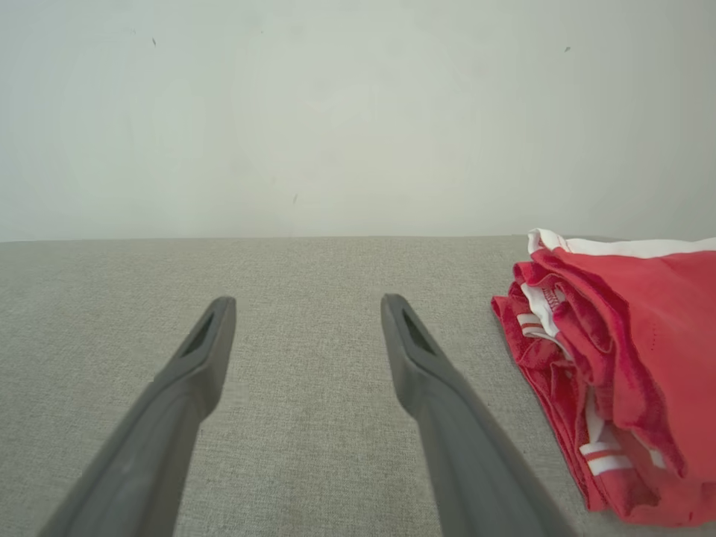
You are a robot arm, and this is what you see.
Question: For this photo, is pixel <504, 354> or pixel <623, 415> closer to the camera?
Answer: pixel <623, 415>

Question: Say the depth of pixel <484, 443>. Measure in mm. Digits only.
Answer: 66

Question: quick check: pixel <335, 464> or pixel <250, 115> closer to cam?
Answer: pixel <335, 464>

